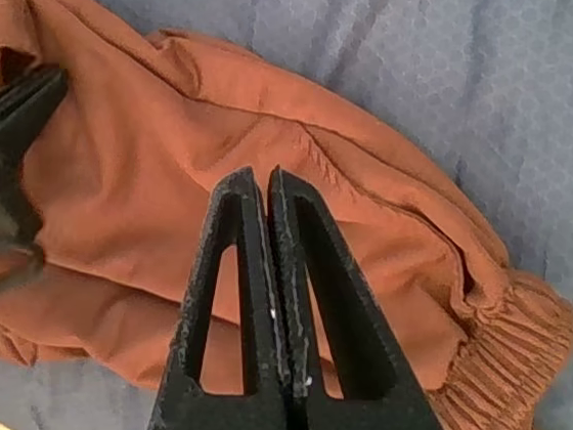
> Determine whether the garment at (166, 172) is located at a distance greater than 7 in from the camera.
Yep
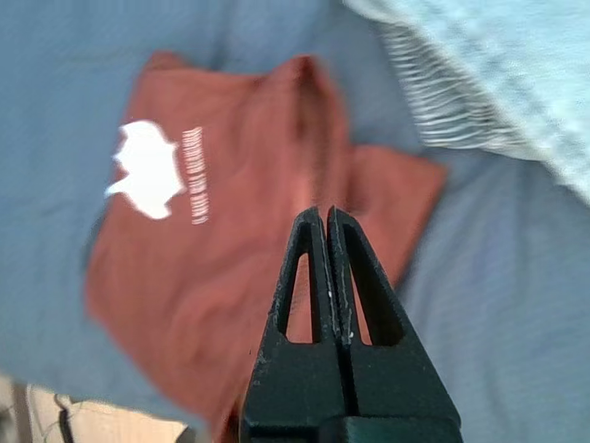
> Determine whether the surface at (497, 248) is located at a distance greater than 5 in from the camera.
Yep
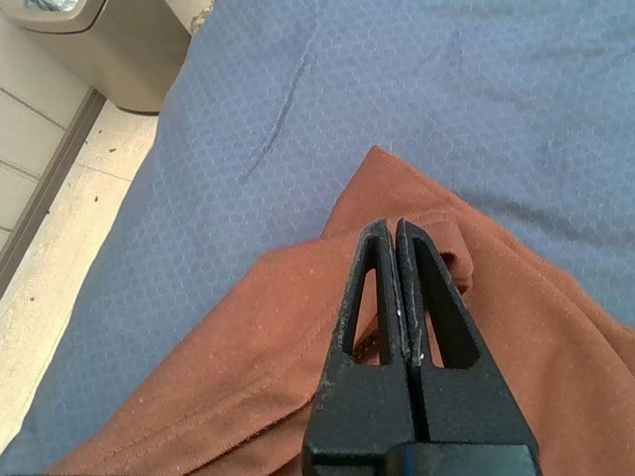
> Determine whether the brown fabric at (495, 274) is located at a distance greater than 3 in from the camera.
Yep
